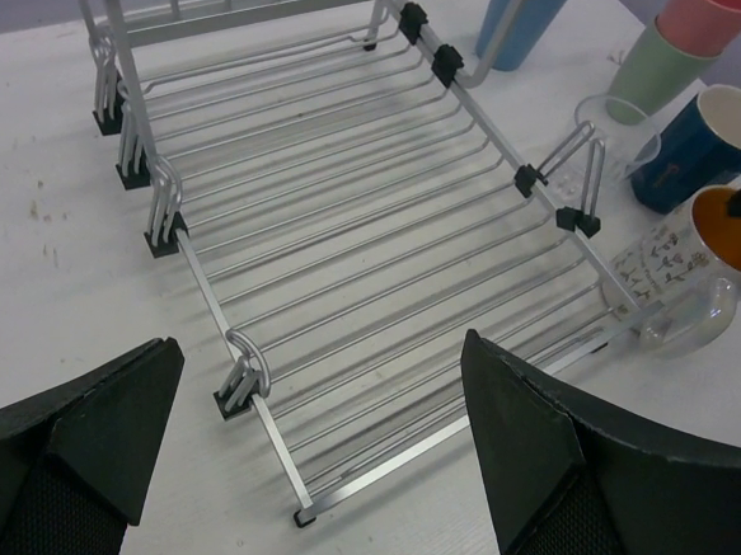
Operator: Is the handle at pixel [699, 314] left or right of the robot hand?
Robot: Right.
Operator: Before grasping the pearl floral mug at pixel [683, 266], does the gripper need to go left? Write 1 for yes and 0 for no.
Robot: 0
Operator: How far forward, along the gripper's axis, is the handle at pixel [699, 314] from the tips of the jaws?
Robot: 15.1 cm.
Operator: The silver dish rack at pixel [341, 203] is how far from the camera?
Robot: 48.0 cm.
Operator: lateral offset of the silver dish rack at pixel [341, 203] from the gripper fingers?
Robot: 0.9 cm right.
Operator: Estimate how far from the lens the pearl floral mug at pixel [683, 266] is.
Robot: 37.7 cm.
